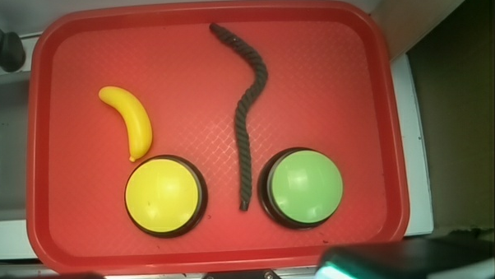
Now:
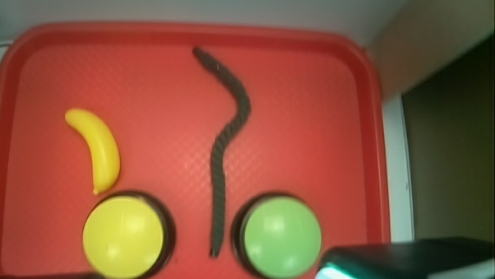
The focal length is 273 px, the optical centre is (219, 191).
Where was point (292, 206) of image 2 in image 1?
[313, 159]
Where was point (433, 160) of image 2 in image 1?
[442, 110]
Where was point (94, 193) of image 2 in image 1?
[131, 161]
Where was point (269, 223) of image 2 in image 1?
[292, 177]
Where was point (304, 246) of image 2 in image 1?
[327, 193]
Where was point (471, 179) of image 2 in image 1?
[477, 121]
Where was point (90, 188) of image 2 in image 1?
[127, 157]
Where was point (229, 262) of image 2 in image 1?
[259, 213]
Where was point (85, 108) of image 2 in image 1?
[116, 85]
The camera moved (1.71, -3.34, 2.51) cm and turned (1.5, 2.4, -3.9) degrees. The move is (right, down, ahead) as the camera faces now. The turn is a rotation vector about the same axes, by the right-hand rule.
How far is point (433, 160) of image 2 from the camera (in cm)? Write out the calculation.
Same point in image 1: (442, 110)
Lens distortion: too large to triangulate
Depth ~ 26.3 cm
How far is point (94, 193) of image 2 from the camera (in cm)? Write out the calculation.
Same point in image 1: (131, 161)
Lens distortion: small
Corrected for the turn = (131, 161) rotated by (-1.5, -2.4, 3.9) degrees = (121, 161)
Parallax in y = 161 - 193 = -32 px
Pixels from centre = 161 - 191 = -30 px
Depth = (focal length * move down - pixels from centre * move ahead) / parallax = (273 * (-3.34) - (-30) * 2.51) / (-32) = (-911.82 - (-75.3)) / (-32) = -836.52 / (-32) = 26.1 cm
